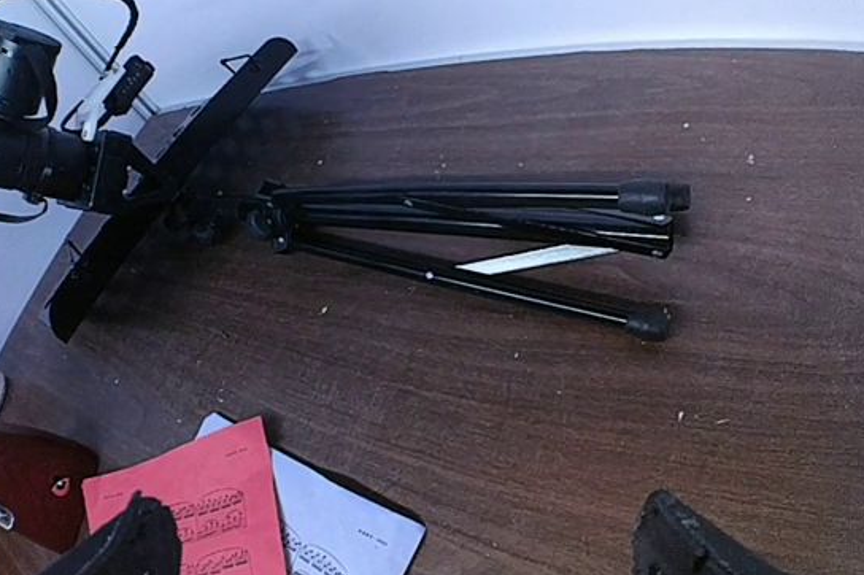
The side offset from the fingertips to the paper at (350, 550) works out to 29 mm left.
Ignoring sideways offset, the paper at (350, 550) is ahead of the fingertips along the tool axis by 126 mm.
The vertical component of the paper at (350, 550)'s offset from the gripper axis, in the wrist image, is 192 mm down.
